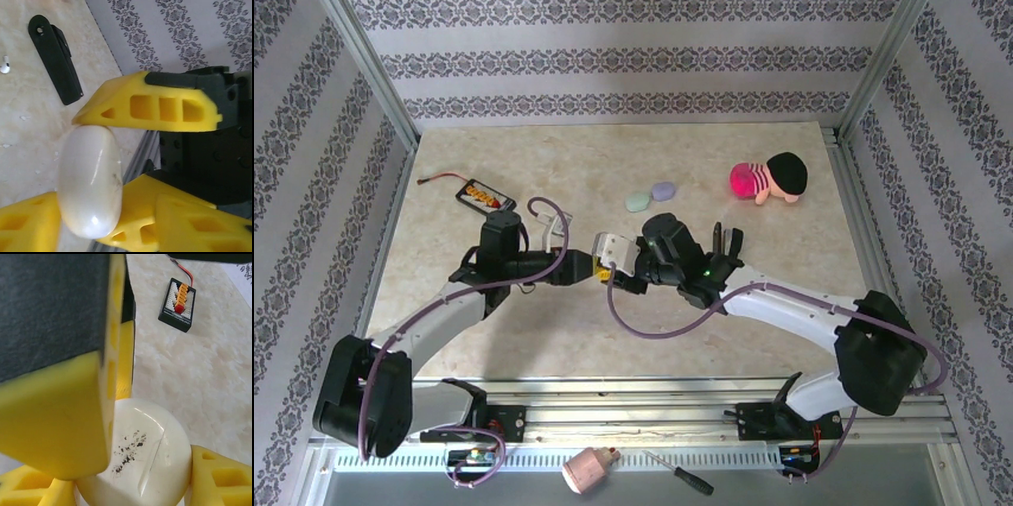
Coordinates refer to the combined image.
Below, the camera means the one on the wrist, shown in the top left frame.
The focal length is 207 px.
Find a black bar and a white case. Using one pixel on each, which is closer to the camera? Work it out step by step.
Black bar: pixel (55, 57), depth ≈ 35.6 cm
White case: pixel (90, 181), depth ≈ 7.3 cm
Depths: 7.3 < 35.6
Closer: white case
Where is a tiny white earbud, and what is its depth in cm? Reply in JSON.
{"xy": [4, 64], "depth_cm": 27.9}
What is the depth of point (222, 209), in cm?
10.1
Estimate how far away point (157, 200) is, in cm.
8.6
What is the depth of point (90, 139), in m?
0.081
